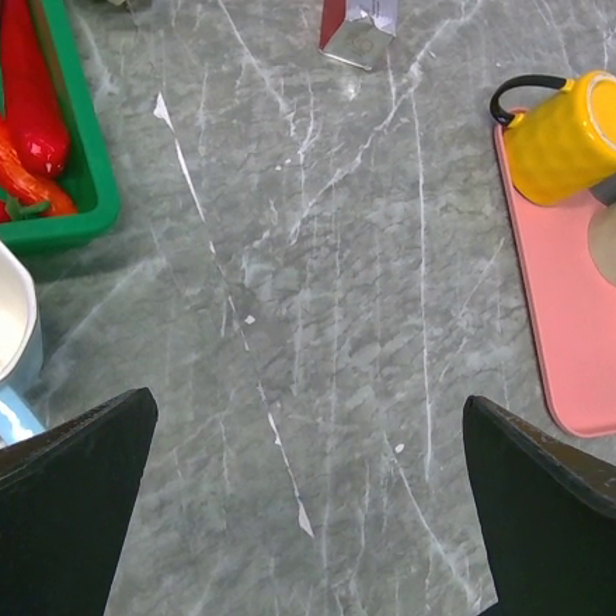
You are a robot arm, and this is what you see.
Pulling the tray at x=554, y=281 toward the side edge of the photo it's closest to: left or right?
Right.
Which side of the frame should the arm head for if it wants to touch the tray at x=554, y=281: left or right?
Right.
